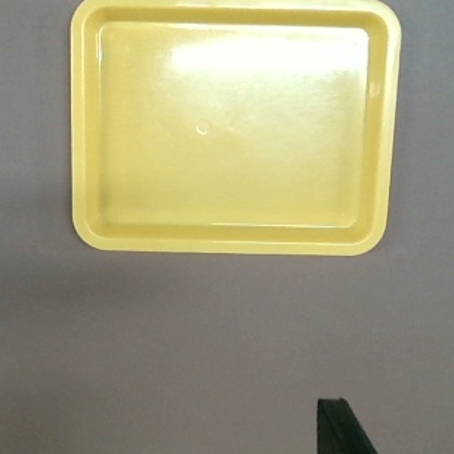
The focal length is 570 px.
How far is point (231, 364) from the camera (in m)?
0.660
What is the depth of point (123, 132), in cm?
62.0
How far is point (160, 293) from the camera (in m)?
0.647
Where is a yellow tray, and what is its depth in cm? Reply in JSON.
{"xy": [234, 114], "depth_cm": 61.5}
